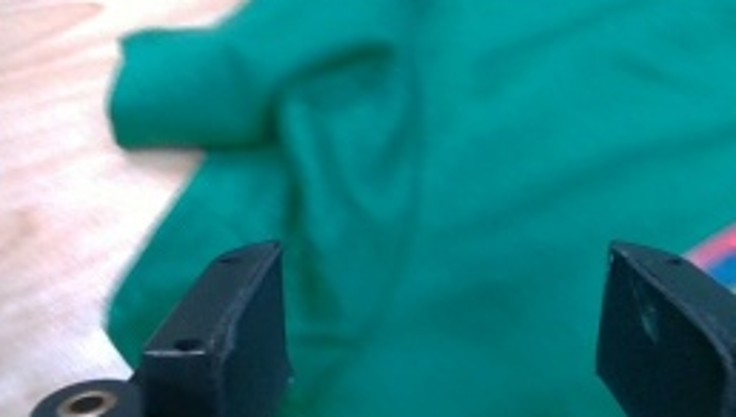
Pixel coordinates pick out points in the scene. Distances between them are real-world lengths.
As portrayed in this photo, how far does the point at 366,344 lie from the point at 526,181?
5.1 cm

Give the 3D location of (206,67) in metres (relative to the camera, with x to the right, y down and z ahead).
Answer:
(-0.032, -0.028, 0.125)

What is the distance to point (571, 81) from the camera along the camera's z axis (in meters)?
0.149

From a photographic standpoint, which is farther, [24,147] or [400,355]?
[24,147]

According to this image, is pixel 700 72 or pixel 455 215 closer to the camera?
pixel 455 215

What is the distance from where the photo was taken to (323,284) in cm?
11.7

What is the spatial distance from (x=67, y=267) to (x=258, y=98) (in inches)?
2.08

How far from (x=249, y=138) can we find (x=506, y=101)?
59 mm

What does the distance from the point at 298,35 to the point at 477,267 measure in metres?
0.059

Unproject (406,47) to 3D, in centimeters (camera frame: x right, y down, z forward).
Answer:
(0.9, -3.7, 14.4)

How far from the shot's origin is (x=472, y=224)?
128mm

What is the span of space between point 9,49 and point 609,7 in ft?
0.504

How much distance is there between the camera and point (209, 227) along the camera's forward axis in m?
0.128

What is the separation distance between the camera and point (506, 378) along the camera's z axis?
11.2cm

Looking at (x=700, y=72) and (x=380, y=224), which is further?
(x=700, y=72)

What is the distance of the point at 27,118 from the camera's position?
0.149 m

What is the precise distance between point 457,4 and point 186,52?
72mm

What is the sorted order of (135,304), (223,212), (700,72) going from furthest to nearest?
1. (700,72)
2. (223,212)
3. (135,304)

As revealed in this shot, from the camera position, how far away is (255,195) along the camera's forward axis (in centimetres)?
13.2

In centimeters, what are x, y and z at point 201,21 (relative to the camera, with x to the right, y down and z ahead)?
(-4.4, -4.9, 16.7)

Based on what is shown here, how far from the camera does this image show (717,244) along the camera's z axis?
0.128 metres

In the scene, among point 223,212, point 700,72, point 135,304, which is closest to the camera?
point 135,304

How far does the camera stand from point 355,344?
11.3cm
